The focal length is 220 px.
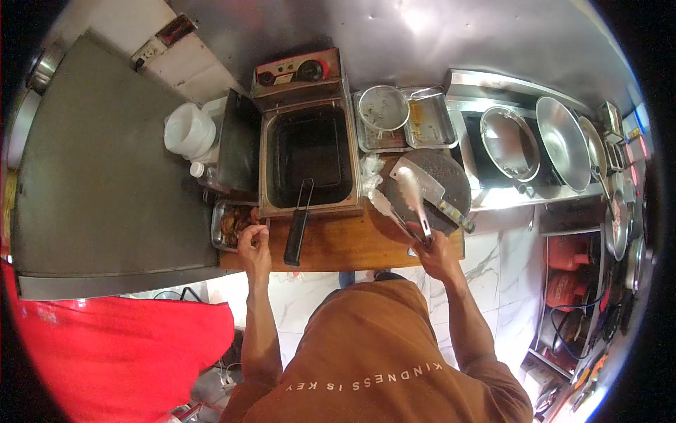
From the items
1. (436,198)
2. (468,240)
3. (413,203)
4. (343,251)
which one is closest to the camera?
(413,203)

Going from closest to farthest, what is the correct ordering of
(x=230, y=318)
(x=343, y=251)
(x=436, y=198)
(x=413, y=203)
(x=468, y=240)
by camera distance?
(x=413, y=203) → (x=436, y=198) → (x=343, y=251) → (x=230, y=318) → (x=468, y=240)

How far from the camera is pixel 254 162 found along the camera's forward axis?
66.8 centimetres

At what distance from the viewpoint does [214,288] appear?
1.554 m

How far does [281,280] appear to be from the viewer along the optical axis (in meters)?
1.436

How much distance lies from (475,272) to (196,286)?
223.0cm

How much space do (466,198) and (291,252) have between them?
0.542 m

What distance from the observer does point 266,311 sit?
0.407m

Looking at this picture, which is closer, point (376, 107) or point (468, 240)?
point (376, 107)

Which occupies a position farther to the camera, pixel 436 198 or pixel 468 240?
pixel 468 240

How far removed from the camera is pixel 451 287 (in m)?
0.347

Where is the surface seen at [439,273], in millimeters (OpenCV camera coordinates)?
(210, 122, 359)

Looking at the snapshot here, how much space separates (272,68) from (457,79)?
1.972 feet

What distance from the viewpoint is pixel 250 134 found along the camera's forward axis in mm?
649

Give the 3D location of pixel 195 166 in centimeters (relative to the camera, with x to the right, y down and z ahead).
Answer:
(-36.3, -11.6, 50.4)

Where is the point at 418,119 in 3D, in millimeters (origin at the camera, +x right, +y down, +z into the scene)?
(328, -324, 690)

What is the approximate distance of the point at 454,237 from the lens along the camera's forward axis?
618 millimetres

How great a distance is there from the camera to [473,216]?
1312 millimetres

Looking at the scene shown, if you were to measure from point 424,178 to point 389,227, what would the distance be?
7.42 inches

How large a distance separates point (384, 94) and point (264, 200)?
1.820 feet

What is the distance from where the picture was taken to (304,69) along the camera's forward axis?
512 mm

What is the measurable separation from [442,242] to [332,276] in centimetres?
118.1
